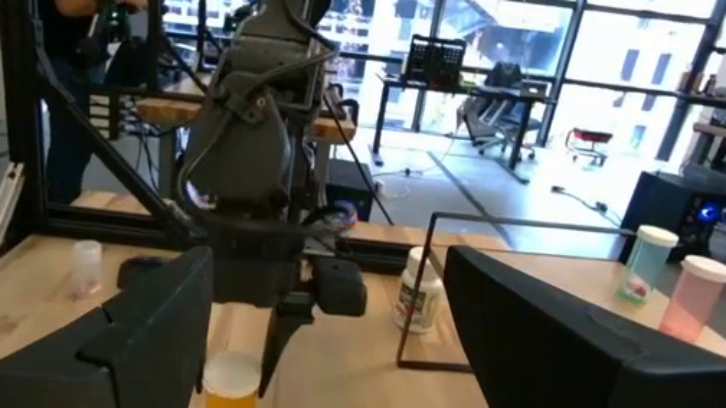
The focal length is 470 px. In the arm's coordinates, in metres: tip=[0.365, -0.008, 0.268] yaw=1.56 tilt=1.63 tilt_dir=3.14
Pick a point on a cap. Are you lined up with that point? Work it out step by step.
Cap: at (705, 267)
Spot straight below the gripper: below the image
Gap right in the image ≈ 0.281 m
Gap up in the image ≈ 0.191 m
Image right, in the arm's axes = (cos(yaw), sin(yaw)) = (cos(1.56), sin(1.56)) = (0.011, 1.000)
Image up, in the arm's axes = (-sin(yaw), cos(yaw)) = (-1.000, 0.011)
Move = gap right × image right + gap up × image up = 0.281 × (0.011, 1.000) + 0.191 × (-1.000, 0.011) = (-0.188, 0.283) m
Goal = tip + move = (0.365, -0.008) + (-0.188, 0.283) = (0.177, 0.275) m
Distance to move = √((-0.188)² + 0.283²) = 0.340 m
Lined up (within 0.02 m)? 0.340 ≥ 0.02, so no
